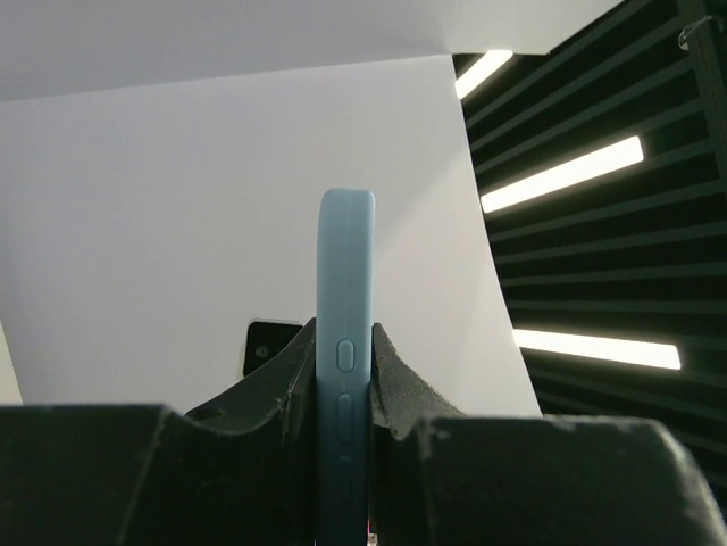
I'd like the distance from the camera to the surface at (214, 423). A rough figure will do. Roughly 7 cm
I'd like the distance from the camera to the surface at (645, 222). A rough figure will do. Roughly 195 cm
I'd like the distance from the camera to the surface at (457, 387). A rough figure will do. Roughly 96 cm
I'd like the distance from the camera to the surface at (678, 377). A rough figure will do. Roughly 195 cm
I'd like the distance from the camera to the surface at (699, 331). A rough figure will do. Roughly 184 cm
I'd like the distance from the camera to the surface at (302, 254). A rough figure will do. Roughly 88 cm
